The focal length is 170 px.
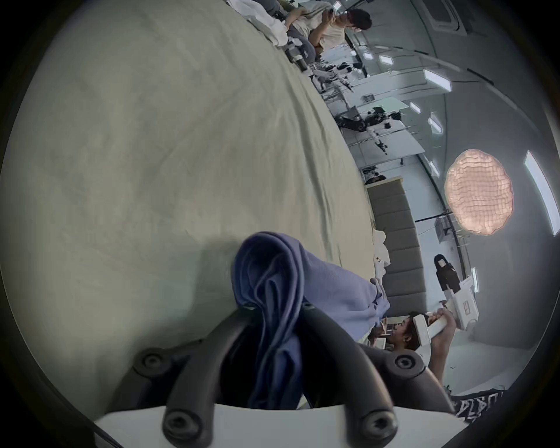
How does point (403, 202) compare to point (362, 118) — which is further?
point (362, 118)

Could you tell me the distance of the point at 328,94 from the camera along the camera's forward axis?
3178 mm

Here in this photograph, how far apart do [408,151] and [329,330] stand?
11.393ft

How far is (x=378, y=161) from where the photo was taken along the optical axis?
8.498ft

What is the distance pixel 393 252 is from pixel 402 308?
41.7 centimetres

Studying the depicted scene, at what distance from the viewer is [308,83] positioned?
534mm

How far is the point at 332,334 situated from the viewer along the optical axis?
6.4cm

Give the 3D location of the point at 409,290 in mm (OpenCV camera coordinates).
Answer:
(878, 452, 846)

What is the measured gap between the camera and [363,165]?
2.79 meters

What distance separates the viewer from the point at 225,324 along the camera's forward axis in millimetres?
70

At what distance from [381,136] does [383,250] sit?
10.664 ft

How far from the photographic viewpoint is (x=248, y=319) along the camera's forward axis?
7.6cm

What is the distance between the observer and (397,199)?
1.17m

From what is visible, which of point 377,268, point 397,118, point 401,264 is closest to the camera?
point 377,268

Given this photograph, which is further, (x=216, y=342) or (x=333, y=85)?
(x=333, y=85)

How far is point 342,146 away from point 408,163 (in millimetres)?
8976

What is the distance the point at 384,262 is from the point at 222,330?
113.6 cm

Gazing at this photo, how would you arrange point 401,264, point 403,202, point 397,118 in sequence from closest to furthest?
point 401,264 < point 403,202 < point 397,118

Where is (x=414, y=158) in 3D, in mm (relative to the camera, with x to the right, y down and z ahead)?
(6938, -3430, 6298)

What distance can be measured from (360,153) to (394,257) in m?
2.77

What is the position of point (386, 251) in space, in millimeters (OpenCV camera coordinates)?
(721, 186, 966)

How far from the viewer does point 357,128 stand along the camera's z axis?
231.7 centimetres
